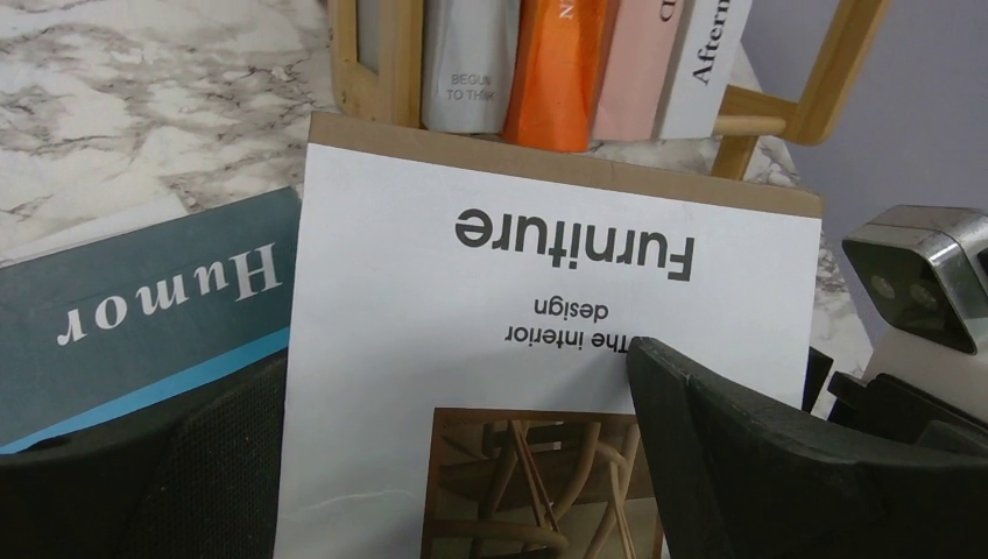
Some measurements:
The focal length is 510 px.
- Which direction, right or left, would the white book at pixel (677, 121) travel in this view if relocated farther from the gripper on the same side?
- Right.
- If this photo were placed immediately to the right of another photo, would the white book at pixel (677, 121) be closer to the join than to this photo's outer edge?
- No.
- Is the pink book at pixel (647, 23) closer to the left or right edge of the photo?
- Right.
